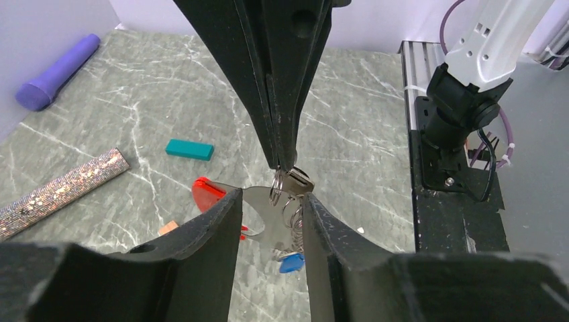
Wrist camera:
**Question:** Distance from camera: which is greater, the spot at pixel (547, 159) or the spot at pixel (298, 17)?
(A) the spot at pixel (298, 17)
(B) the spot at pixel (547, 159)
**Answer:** (B)

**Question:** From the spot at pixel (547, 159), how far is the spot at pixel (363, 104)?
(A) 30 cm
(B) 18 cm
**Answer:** (A)

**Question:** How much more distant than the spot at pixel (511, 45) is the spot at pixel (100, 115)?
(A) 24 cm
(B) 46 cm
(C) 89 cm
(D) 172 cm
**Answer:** (A)

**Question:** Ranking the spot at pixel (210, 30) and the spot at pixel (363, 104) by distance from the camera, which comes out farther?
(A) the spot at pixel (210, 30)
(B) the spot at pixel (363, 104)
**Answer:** (B)

